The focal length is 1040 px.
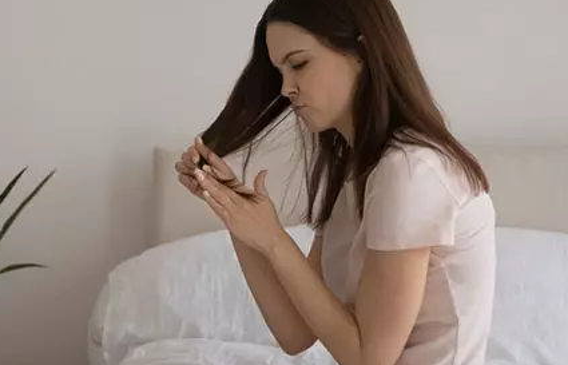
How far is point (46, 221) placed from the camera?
8.14 ft

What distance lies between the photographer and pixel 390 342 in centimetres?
128

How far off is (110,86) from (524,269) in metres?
1.06

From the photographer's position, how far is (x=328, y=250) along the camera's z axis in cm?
149

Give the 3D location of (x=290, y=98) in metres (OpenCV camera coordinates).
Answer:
(0.01, -0.11, 1.41)

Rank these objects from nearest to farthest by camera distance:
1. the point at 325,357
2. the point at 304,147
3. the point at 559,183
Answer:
the point at 304,147
the point at 325,357
the point at 559,183

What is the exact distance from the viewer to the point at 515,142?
8.17 feet

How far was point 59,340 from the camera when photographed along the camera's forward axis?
249cm

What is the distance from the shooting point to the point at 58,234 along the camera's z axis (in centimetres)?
248

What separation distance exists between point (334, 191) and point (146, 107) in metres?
1.06

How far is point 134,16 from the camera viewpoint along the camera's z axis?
2.47 meters

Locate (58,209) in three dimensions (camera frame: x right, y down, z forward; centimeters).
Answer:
(-54, 6, 248)

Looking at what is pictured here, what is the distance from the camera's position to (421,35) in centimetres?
249

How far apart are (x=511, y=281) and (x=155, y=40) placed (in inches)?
40.0

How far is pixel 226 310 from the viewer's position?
205 cm

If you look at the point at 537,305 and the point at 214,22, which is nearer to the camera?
the point at 537,305

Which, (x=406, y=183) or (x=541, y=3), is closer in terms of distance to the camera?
(x=406, y=183)

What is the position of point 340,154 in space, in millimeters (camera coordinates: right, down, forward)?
(83, -42, 1544)

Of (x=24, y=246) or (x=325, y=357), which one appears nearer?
(x=325, y=357)

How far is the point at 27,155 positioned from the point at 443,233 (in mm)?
1429

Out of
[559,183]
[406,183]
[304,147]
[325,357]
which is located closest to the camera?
[406,183]

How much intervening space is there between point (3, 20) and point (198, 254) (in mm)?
788

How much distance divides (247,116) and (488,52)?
3.63 feet
